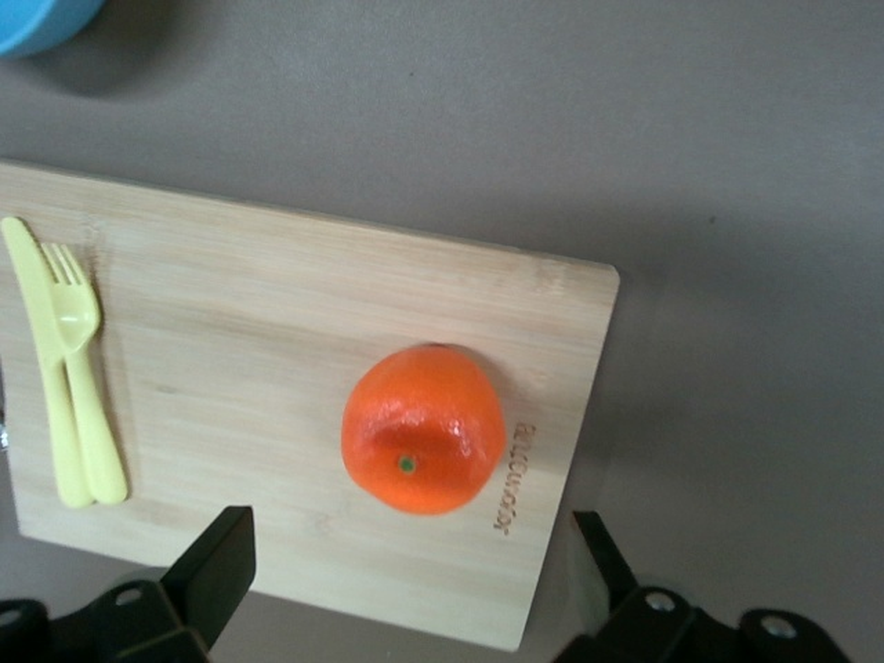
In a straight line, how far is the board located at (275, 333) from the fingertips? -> About 15.0 cm.
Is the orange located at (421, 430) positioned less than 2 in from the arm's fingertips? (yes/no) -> no
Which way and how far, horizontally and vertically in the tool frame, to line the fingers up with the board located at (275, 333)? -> Left: 7.8 cm / up: 5.4 cm.
